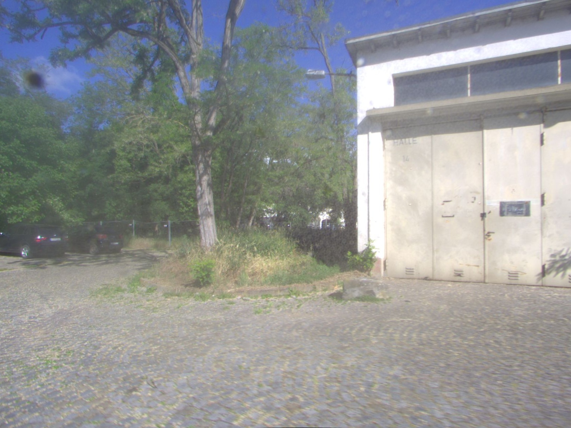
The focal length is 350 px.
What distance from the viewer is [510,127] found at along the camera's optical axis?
7407 millimetres

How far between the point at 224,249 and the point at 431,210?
5.29 meters

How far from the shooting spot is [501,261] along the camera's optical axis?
737 centimetres

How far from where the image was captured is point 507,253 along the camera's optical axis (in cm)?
733

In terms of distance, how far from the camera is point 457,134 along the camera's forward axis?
7871 mm

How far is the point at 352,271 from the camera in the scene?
8725 mm

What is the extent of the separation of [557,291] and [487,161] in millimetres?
2900

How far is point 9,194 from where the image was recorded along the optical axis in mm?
22593

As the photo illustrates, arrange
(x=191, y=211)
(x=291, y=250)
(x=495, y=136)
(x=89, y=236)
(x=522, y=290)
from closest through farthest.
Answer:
(x=522, y=290) → (x=495, y=136) → (x=291, y=250) → (x=89, y=236) → (x=191, y=211)

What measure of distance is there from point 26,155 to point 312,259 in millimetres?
23262

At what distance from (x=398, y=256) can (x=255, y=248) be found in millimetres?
3756

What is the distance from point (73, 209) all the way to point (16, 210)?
13955 millimetres

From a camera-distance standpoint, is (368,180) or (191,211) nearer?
(368,180)

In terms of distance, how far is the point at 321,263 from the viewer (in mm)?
10028

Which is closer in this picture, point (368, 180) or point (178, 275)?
point (368, 180)

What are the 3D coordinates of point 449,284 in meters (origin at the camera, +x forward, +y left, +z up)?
(7.70, -3.69, -1.52)

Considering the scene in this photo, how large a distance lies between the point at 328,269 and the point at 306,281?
1.29 m

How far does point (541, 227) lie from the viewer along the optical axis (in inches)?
280

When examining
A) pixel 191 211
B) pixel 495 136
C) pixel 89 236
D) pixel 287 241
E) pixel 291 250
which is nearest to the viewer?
pixel 495 136

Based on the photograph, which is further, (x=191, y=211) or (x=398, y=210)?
(x=191, y=211)

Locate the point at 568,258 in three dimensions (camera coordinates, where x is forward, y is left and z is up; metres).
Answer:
(6.87, -5.75, -0.86)

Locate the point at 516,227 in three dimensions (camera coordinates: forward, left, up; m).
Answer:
(7.30, -4.95, -0.27)

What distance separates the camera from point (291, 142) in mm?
10583
